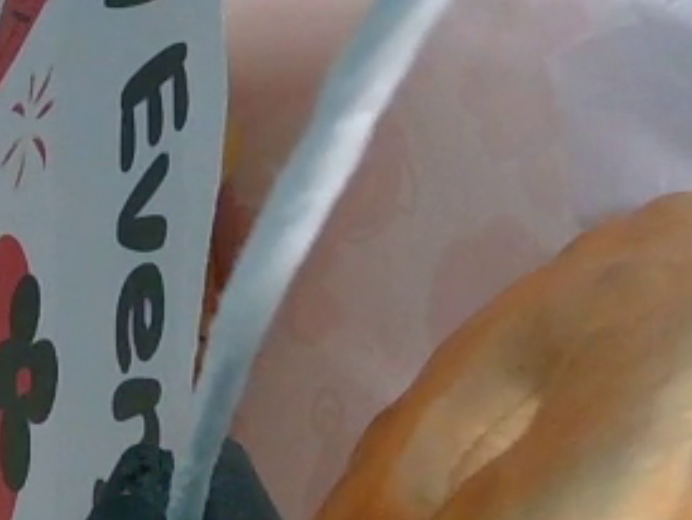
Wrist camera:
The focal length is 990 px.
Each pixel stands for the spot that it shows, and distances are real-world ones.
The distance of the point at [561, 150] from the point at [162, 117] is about 136 mm.
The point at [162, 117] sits 111 mm from the camera.
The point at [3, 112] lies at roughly 162 mm from the camera.
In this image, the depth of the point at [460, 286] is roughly 245 mm.
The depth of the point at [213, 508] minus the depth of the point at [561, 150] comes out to -148 mm.
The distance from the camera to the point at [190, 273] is 100 mm.
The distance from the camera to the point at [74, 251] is 124 mm.
